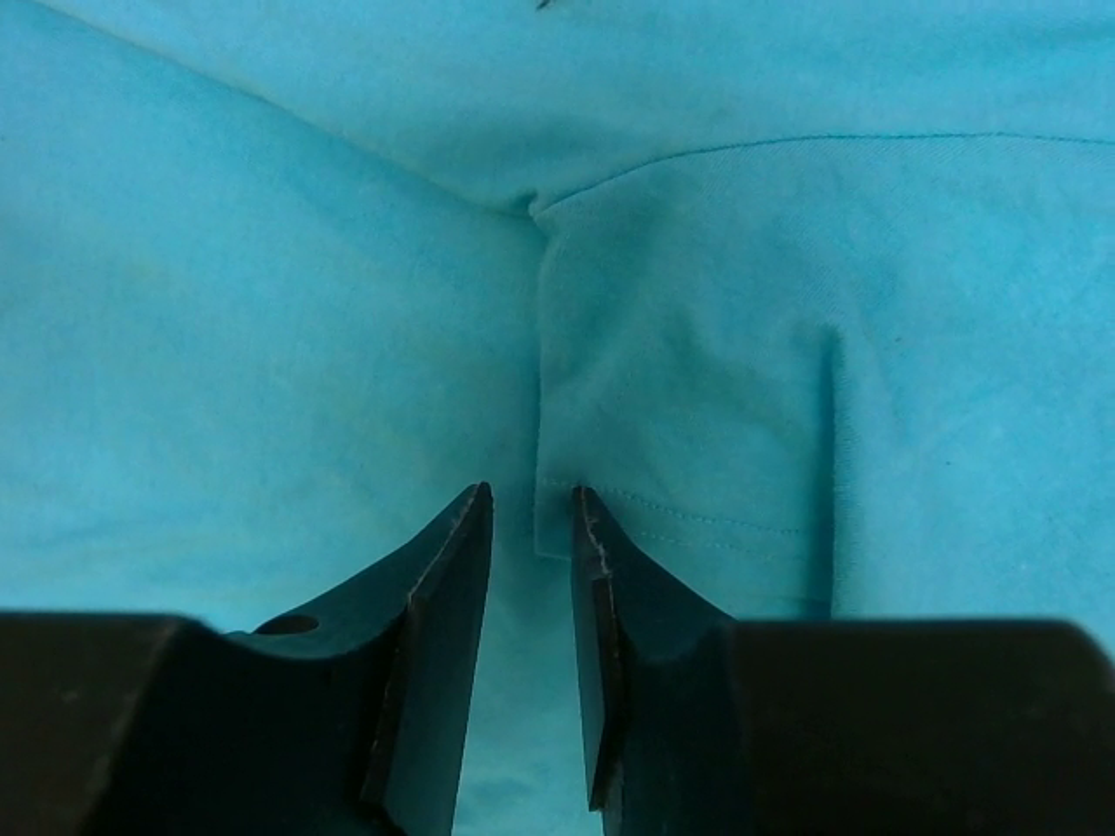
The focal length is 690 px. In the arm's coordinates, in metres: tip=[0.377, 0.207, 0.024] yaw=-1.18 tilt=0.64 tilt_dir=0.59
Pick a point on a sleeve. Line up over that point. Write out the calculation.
Sleeve: at (732, 349)
Going straight down, the gripper lands at: (529, 504)
Offset right in the image ≈ 0.040 m
Offset up in the image ≈ 0.037 m
Image right, in the arm's axes = (cos(yaw), sin(yaw)) = (cos(-1.18), sin(-1.18)) = (0.381, -0.925)
Image up, in the arm's axes = (-sin(yaw), cos(yaw)) = (0.925, 0.381)
Move = offset right · image right + offset up · image up = 0.040 · (0.381, -0.925) + 0.037 · (0.925, 0.381) = (0.049, -0.023) m
Goal = tip + move = (0.377, 0.207) + (0.049, -0.023) = (0.426, 0.184) m
Distance to move = √(0.049² + (-0.023)²) = 0.054 m
Already lined up (within 0.02 m)? 0.054 ≥ 0.02, so no
